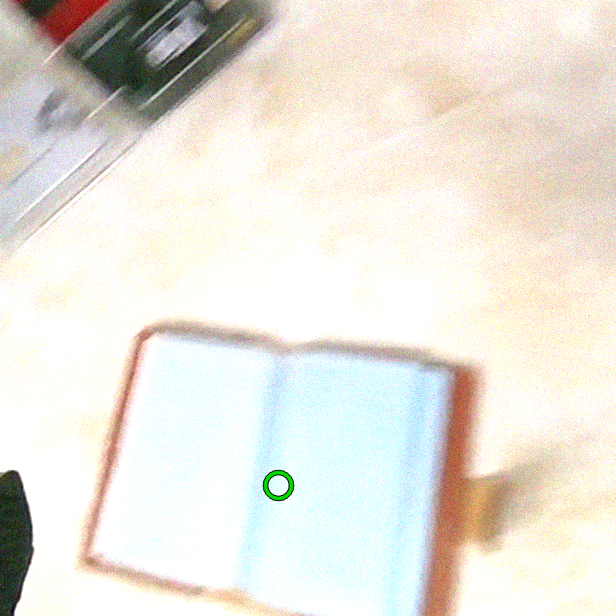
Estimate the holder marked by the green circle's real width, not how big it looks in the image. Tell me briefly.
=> It's about 0.105 meters across.
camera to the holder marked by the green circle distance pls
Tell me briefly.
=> The camera is 0.281 meters from the holder marked by the green circle.
